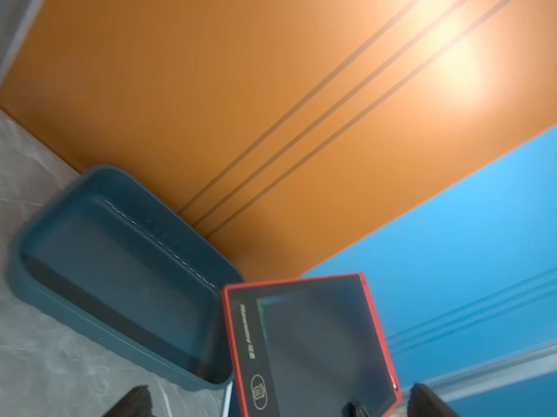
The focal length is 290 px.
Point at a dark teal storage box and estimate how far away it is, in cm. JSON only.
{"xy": [111, 265], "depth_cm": 46.4}
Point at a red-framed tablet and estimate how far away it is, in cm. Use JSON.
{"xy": [307, 343], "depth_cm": 26.2}
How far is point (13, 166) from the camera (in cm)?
41.9
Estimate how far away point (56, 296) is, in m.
0.318
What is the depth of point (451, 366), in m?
0.836
